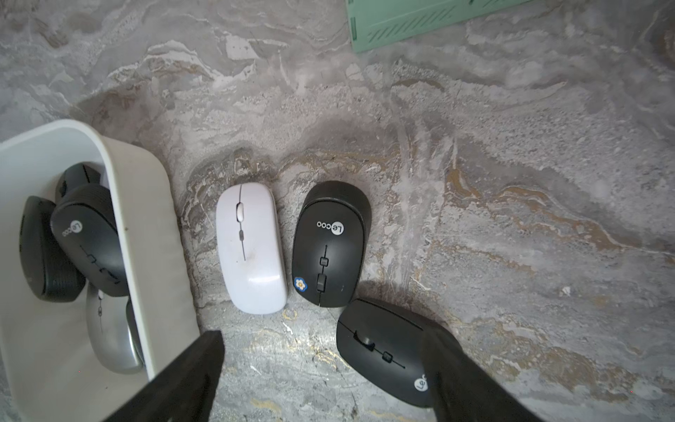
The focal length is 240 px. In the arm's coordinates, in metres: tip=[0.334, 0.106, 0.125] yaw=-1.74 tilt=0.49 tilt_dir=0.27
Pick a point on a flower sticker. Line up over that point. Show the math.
Flower sticker: at (301, 284)
Where the gripper would land: (351, 275)
Gap right in the image ~ -0.043 m
Gap up in the image ~ -0.011 m
Image right, in the arm's axes = (cos(yaw), sin(yaw)) = (cos(-1.74), sin(-1.74)) = (-0.168, -0.986)
Image up, in the arm's axes = (-sin(yaw), cos(yaw)) = (0.986, -0.168)
Move = gap right * image right + gap up * image up = -0.043 * (-0.168, -0.986) + (-0.011) * (0.986, -0.168) = (-0.004, 0.044) m
New position = tip + move = (0.334, 0.106) + (-0.004, 0.044) = (0.330, 0.150) m
Distance to move = sqrt((-0.004)**2 + 0.044**2) = 0.044 m
Lined up to begin with (within 0.02 m)? 0.044 >= 0.02, so no
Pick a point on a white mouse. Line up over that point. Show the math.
White mouse: at (249, 249)
Where the gripper would land: (351, 275)
Gap right in the image ~ -0.085 m
Gap up in the image ~ 0.016 m
Image right, in the arm's axes = (cos(yaw), sin(yaw)) = (cos(-1.74), sin(-1.74)) = (-0.168, -0.986)
Image up, in the arm's axes = (-sin(yaw), cos(yaw)) = (0.986, -0.168)
Move = gap right * image right + gap up * image up = -0.085 * (-0.168, -0.986) + 0.016 * (0.986, -0.168) = (0.030, 0.081) m
New position = tip + move = (0.334, 0.106) + (0.030, 0.081) = (0.364, 0.187) m
Distance to move = sqrt(0.030**2 + 0.081**2) = 0.086 m
Lined up to begin with (within 0.02 m)? 0.086 >= 0.02, so no
